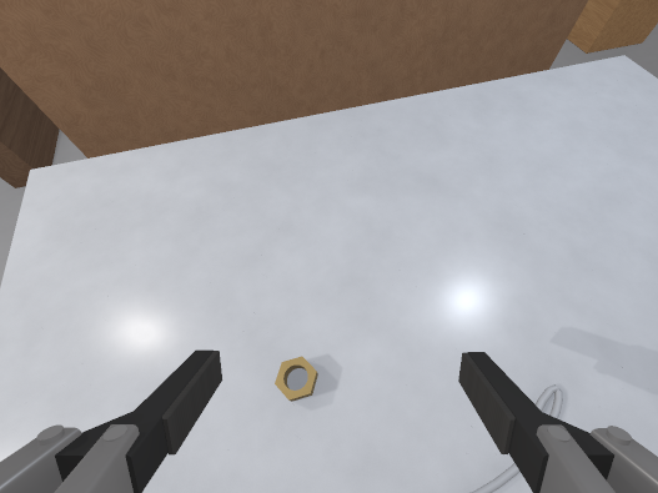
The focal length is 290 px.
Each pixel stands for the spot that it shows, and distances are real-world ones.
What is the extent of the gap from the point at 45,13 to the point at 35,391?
46.0 centimetres

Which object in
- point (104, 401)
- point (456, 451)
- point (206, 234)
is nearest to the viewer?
point (456, 451)

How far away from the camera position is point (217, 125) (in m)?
0.600

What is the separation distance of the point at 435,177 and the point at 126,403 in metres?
0.412

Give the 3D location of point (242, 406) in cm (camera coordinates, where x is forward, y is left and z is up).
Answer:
(25.5, 7.4, -14.1)

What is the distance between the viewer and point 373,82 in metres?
0.611

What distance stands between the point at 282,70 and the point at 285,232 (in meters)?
0.353

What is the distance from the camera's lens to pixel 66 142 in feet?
5.792

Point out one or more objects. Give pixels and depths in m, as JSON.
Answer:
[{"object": "nut", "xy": [285, 373], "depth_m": 0.254}]

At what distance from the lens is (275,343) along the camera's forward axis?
28.3 centimetres

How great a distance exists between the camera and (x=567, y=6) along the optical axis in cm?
58.6

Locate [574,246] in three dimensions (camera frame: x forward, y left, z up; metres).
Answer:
(0.322, -0.287, -0.001)

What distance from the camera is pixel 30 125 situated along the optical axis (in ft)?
5.300

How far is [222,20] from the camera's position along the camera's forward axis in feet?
1.557

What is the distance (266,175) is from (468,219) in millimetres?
265

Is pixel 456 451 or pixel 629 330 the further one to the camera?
pixel 629 330

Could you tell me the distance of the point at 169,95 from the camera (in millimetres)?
538

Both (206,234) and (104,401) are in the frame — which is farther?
(206,234)
